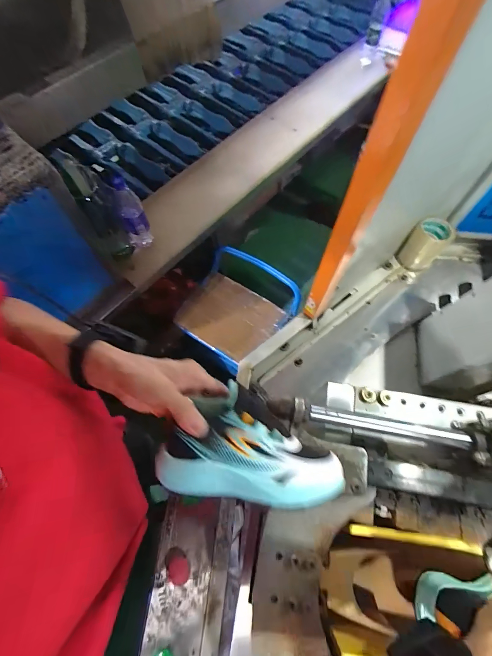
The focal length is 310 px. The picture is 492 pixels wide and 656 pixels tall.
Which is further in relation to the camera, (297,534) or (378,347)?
(378,347)

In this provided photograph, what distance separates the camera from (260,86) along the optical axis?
5.156ft

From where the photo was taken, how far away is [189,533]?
1.913ft

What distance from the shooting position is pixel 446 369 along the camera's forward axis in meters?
0.680

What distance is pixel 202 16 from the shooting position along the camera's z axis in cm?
85.6

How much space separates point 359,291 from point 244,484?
0.715 metres

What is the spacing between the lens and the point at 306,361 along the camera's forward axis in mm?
796

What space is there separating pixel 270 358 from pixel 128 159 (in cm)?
110.5

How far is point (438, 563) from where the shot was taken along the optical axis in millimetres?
474

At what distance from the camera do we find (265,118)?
4.145 ft

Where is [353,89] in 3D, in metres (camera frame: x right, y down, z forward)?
(0.444, -0.986, 1.270)

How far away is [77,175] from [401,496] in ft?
2.923

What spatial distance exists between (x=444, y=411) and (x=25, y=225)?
0.858 m

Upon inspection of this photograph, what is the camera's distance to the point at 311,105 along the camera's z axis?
1.279 meters

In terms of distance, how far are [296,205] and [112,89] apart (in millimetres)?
1729

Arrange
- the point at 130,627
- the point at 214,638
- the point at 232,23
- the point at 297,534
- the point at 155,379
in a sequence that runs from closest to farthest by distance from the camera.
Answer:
the point at 155,379, the point at 297,534, the point at 214,638, the point at 130,627, the point at 232,23

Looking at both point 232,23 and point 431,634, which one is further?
point 232,23

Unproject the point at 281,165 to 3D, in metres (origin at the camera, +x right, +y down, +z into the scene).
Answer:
(0.134, -0.622, 1.174)

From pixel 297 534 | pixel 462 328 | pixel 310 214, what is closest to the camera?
pixel 297 534

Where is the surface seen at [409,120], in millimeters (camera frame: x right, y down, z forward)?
(185, -235, 349)

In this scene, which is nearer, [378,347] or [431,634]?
[431,634]

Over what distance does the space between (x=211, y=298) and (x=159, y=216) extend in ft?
1.147

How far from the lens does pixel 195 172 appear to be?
111.0cm
